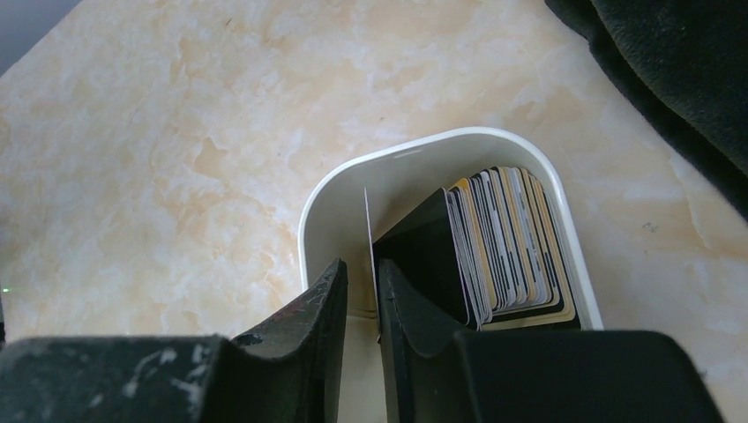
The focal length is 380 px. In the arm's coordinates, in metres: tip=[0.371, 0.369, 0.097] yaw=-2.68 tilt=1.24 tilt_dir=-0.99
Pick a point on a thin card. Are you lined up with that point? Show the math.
Thin card: at (369, 238)
Where the gripper would land if it went straight down: (409, 294)
Offset right in the image ≈ -0.009 m
Offset up in the image ≈ 0.021 m
Image right, in the arm's axes = (cos(yaw), sin(yaw)) = (cos(-2.68), sin(-2.68)) = (-0.895, -0.445)
Image up, in the arm's axes = (-sin(yaw), cos(yaw)) = (0.445, -0.895)
Move = offset right · image right + offset up · image up = -0.009 · (-0.895, -0.445) + 0.021 · (0.445, -0.895) = (0.017, -0.015) m
Goal = tip + move = (0.371, 0.369) + (0.017, -0.015) = (0.388, 0.354) m
Distance to move = √(0.017² + (-0.015)²) = 0.023 m
Lined up (within 0.02 m)? 0.023 ≥ 0.02, so no
